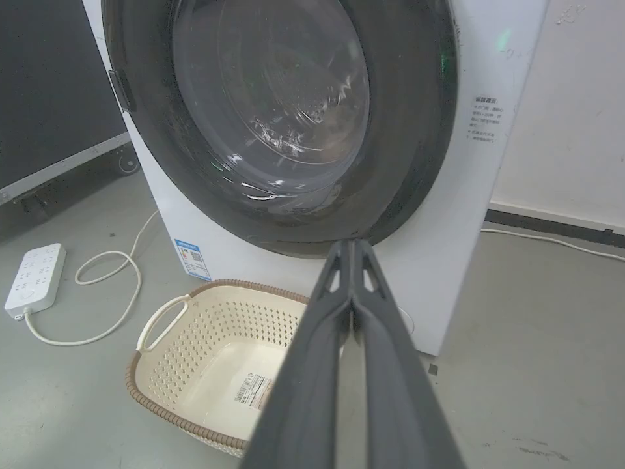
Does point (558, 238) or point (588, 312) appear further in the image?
point (558, 238)

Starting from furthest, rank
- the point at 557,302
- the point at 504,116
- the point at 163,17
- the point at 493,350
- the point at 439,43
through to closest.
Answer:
the point at 557,302 → the point at 493,350 → the point at 163,17 → the point at 504,116 → the point at 439,43

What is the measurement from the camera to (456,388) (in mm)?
565

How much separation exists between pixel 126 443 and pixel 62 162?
936 millimetres

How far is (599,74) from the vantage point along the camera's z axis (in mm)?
629

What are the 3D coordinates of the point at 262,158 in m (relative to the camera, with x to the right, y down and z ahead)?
(-0.084, -0.129, 0.549)

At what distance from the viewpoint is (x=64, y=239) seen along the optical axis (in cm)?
104.3

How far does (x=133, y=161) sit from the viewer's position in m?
1.374

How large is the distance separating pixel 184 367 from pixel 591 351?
2.619ft

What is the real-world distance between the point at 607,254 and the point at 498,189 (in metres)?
0.340

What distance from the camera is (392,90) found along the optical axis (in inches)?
12.46

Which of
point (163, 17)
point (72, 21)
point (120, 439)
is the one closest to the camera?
point (163, 17)

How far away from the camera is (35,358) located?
69.8cm

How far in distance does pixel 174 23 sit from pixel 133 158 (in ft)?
3.542

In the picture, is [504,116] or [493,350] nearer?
[504,116]

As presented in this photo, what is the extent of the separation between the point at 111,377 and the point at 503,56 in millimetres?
814

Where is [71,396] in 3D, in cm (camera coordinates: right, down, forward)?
(-45.0, 30.3, 62.2)

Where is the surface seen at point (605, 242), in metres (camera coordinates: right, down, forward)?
(0.825, 0.023, 0.805)

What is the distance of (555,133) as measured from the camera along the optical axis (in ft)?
2.410

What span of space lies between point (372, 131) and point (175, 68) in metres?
0.324

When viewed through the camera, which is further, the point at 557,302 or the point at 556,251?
the point at 556,251

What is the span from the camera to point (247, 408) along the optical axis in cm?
56.9

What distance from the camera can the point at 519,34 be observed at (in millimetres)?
268
